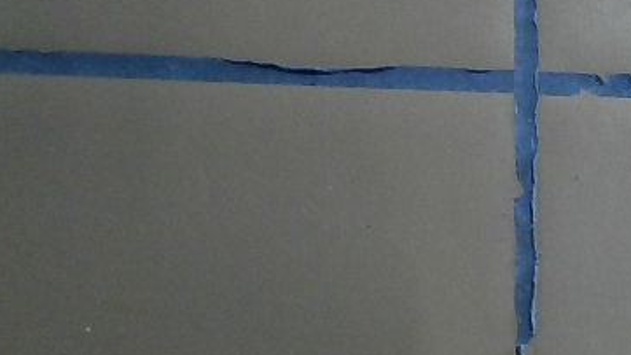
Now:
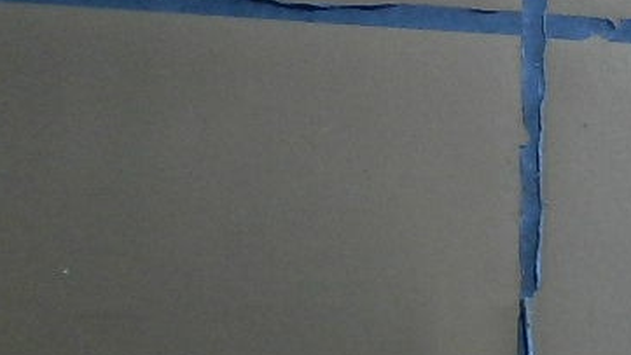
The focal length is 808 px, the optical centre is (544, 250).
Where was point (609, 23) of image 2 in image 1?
[597, 79]
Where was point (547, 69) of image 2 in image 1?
[539, 124]
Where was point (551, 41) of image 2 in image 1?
[542, 97]
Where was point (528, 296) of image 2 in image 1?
[524, 343]
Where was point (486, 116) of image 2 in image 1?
[482, 171]
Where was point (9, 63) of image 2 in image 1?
[32, 132]
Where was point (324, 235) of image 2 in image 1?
[329, 288]
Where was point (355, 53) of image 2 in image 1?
[357, 114]
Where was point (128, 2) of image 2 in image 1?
[142, 71]
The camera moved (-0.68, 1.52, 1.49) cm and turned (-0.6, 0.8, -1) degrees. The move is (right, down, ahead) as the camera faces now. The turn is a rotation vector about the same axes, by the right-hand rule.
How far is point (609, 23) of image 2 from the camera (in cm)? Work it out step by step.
Match in image 1: (597, 79)
Lens distortion: small
Without the rotation = (597, 79) rotated by (0.6, -0.8, 1) degrees = (589, 71)
Shift in y = 71 - 23 = 48 px
Pixels from centre = 71 - 250 = -179 px
Depth = (focal length * move down - pixels from centre * move ahead) / shift = (808 * 1.52 - (-179) * 1.49) / 48 = (1228.16 - (-266.71)) / 48 = 1494.87 / 48 = 31.1 cm
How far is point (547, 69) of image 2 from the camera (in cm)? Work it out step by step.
Match in image 1: (539, 124)
Lens distortion: small
Without the rotation = (539, 124) rotated by (0.6, -0.8, 1) degrees = (530, 115)
Shift in y = 115 - 69 = 46 px
Pixels from centre = 115 - 250 = -135 px
Depth = (focal length * move down - pixels from centre * move ahead) / shift = (808 * 1.52 - (-135) * 1.49) / 46 = (1228.16 - (-201.15)) / 46 = 1429.31 / 46 = 31.1 cm
